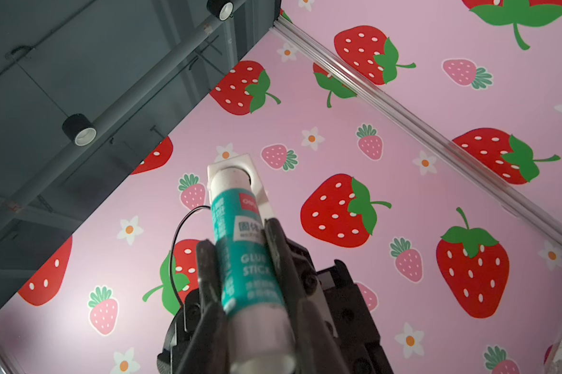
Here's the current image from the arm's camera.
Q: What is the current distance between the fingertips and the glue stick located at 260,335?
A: 0.008 m.
